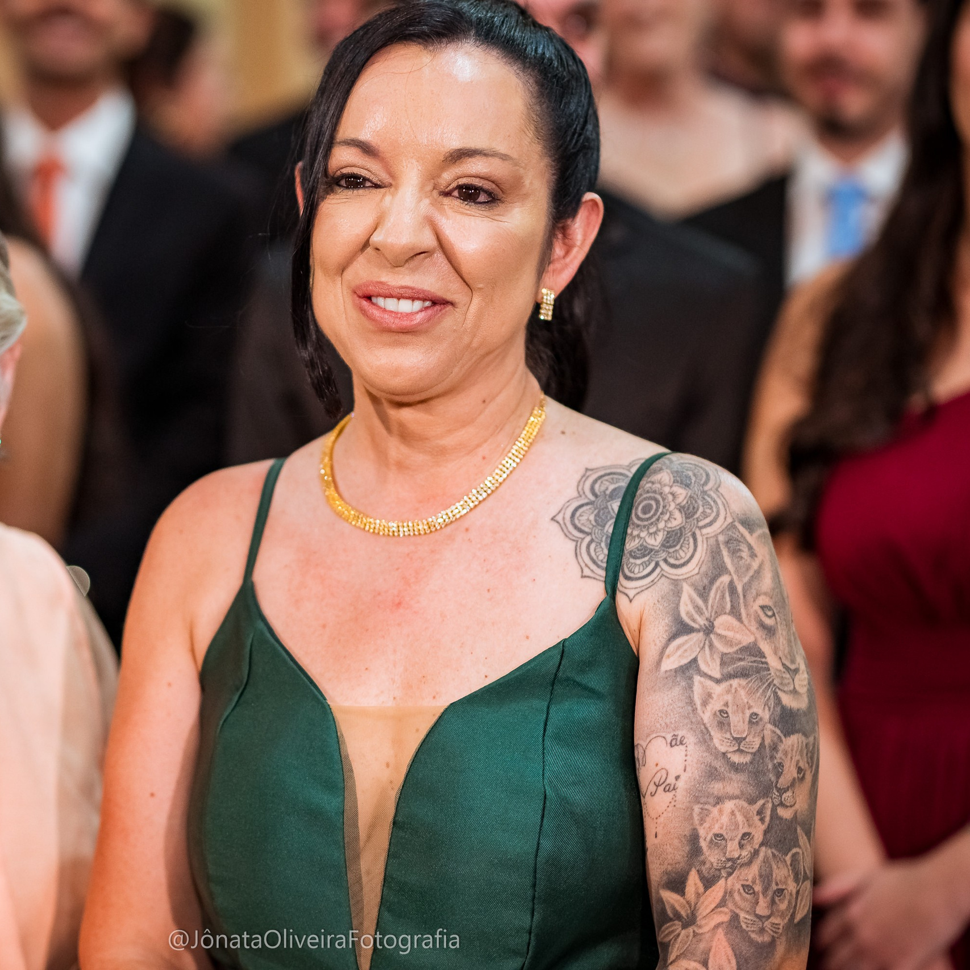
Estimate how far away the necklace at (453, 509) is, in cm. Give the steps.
Edges: (320, 460), (535, 437)
Real span ≈ 12.0 cm
Apparent span = √((535 - 320)² + (460 - 437)²) = 216 px
Focal length ≈ 3430 px
Depth = focal length × real span / apparent span = 3430 × 12.0 / 216 = 190.6 cm
